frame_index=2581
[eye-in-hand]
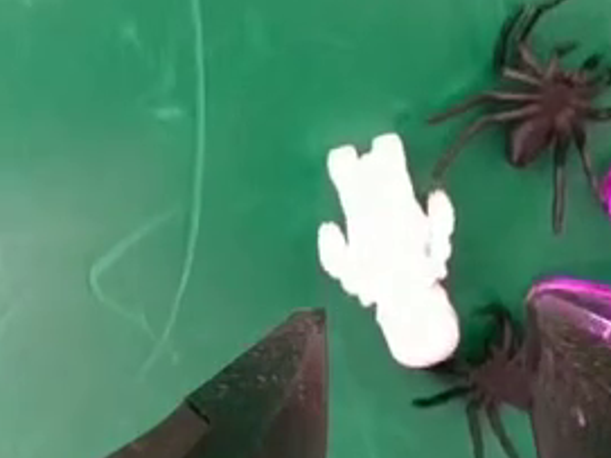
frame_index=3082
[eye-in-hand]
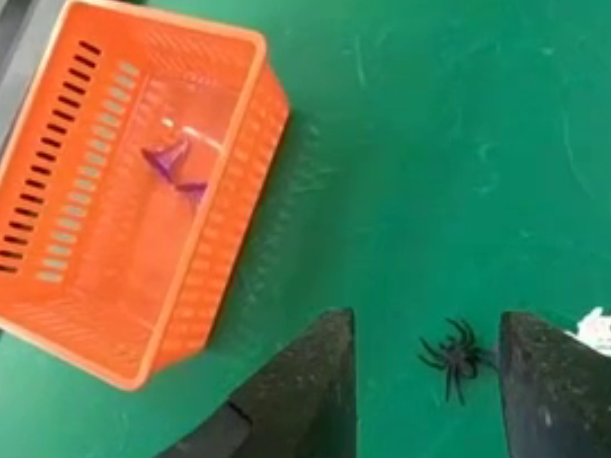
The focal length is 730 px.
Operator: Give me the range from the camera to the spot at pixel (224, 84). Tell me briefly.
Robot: Looks like 14.1 inches.
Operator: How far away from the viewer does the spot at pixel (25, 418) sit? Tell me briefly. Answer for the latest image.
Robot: Roughly 15.3 inches from the viewpoint.
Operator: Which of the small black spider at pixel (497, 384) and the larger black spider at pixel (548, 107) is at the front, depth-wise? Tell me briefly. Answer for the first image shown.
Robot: The larger black spider is closer.
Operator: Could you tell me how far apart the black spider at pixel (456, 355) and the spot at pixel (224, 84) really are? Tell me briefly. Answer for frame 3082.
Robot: I get 6.7 inches.
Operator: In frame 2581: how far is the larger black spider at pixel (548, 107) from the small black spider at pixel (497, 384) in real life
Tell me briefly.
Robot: I get 1.9 inches.
